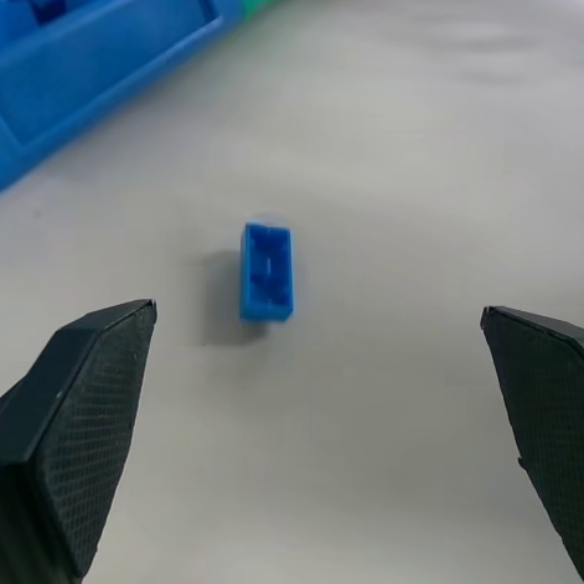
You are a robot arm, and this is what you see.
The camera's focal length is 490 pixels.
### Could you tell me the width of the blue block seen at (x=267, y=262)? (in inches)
roughly 0.7in

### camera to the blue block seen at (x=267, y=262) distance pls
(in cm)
roughly 17.0cm

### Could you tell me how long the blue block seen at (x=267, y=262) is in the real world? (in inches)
roughly 1.3in

